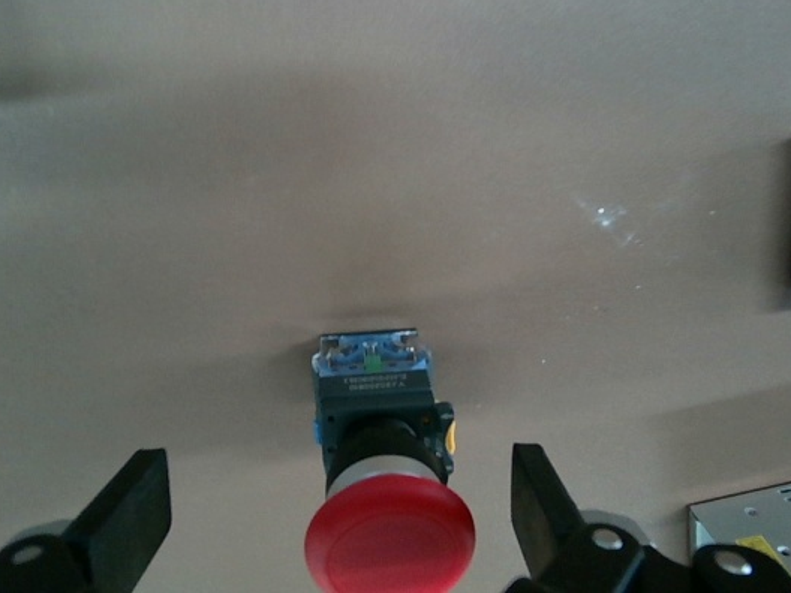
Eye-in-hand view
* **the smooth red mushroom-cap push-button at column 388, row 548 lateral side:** right
